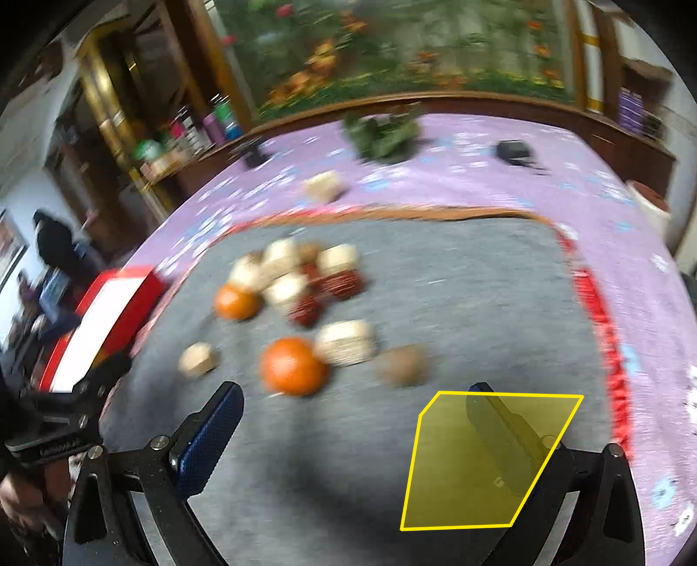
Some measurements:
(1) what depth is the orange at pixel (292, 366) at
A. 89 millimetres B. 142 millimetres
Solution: B
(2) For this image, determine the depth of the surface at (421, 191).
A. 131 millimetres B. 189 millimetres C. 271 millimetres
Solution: C
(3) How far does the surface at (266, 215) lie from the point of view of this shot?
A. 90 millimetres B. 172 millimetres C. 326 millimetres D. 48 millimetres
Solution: C
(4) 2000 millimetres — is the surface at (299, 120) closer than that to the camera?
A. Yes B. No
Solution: A
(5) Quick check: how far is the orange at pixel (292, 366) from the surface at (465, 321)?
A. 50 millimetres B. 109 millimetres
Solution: B
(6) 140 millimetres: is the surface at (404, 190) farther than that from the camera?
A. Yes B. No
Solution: A
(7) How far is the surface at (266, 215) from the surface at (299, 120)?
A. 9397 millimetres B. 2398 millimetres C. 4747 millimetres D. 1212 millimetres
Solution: D
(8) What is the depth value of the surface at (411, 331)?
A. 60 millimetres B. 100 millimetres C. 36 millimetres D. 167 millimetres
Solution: D
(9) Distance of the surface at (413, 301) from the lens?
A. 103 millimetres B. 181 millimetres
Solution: B
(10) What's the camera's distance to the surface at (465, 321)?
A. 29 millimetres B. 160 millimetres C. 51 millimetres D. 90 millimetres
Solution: B
